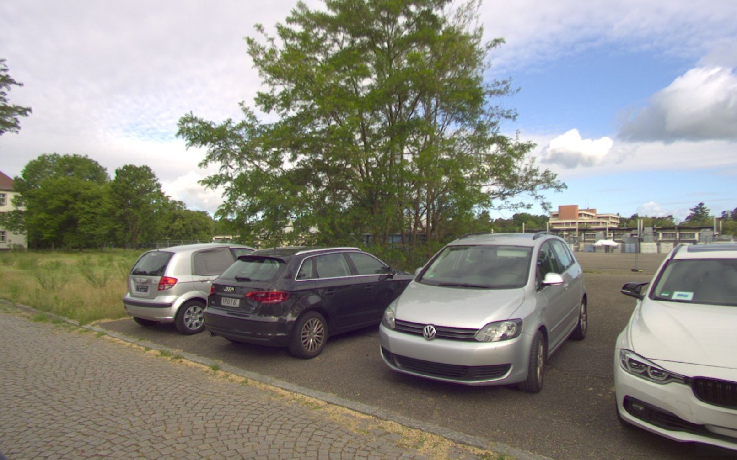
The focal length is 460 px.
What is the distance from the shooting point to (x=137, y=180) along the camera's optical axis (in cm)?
5745

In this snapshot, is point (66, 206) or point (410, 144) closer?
point (410, 144)

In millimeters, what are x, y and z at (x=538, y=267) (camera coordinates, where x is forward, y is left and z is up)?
(6104, -2244, -480)

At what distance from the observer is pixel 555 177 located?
15.9 meters

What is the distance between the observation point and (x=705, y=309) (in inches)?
155

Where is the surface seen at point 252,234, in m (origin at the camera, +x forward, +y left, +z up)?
(12.69, 3.26, -0.11)

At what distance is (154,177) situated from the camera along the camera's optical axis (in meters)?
59.4

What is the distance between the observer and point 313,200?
1219cm

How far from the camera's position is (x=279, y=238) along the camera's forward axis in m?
11.5

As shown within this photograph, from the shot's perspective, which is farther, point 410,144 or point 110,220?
point 110,220

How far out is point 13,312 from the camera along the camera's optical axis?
36.0 ft

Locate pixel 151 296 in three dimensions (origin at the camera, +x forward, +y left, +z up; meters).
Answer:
(7.35, 3.55, -1.06)

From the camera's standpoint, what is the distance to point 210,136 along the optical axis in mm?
12194

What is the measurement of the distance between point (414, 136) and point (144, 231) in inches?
2125

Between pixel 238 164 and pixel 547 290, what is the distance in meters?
9.65

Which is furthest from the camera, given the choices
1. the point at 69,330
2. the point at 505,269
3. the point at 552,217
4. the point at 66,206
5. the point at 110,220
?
the point at 66,206

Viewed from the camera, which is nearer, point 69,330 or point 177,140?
point 69,330

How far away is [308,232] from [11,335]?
605cm

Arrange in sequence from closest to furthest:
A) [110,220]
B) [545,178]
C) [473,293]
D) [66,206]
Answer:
[473,293]
[545,178]
[110,220]
[66,206]

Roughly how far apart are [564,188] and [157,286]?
1271 centimetres

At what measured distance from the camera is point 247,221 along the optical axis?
520 inches

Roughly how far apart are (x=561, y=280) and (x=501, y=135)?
13.1 m

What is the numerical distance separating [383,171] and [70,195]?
218ft
